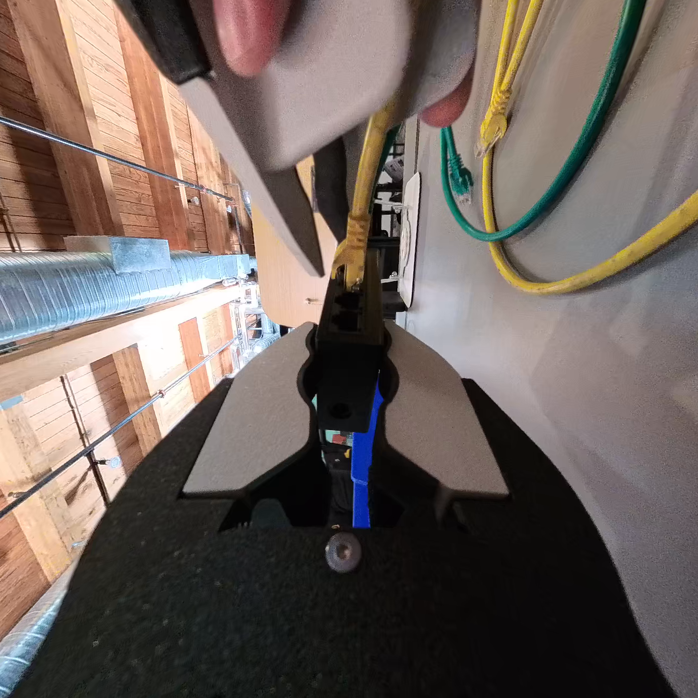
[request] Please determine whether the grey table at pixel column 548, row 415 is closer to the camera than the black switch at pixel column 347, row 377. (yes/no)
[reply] No
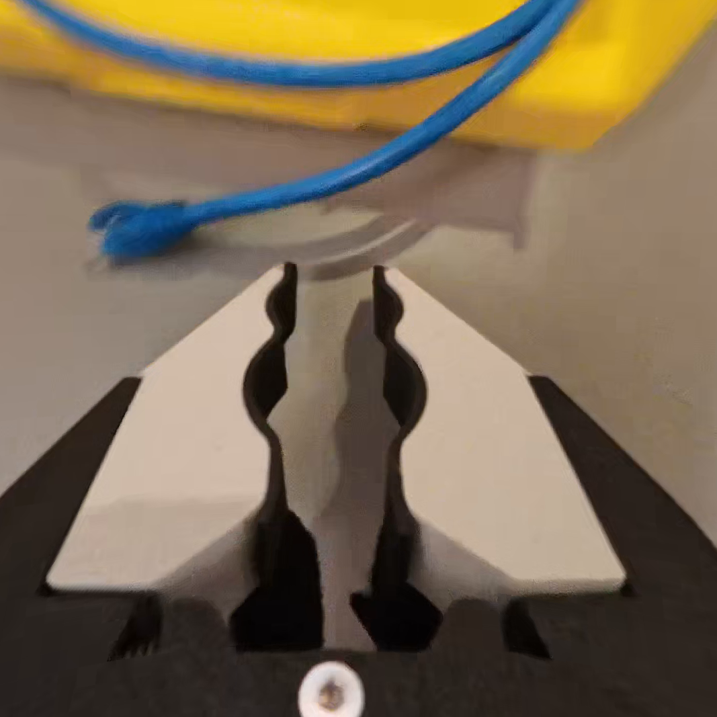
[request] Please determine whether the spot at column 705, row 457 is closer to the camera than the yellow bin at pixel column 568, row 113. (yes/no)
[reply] No
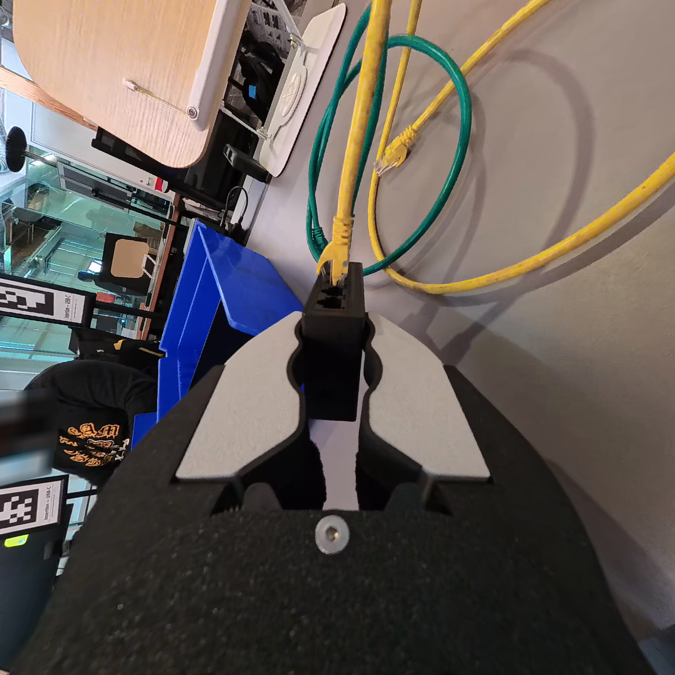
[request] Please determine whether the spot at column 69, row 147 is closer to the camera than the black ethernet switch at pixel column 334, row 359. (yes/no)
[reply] No
